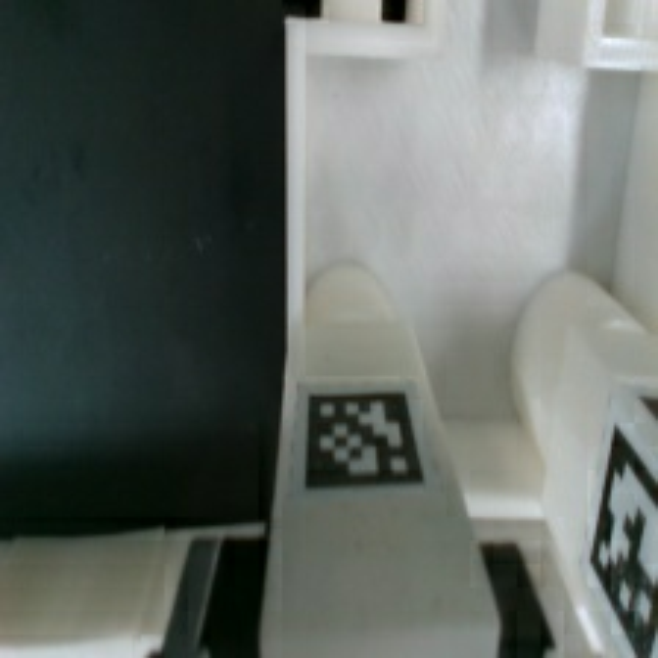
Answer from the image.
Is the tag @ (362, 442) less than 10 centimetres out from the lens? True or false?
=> true
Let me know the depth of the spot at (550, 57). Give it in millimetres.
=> 130 millimetres
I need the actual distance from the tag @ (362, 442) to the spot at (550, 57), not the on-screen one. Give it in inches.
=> 4 inches
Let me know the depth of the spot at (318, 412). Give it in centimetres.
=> 8 centimetres
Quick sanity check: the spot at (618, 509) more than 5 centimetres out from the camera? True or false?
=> true
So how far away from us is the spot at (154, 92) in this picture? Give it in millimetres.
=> 133 millimetres
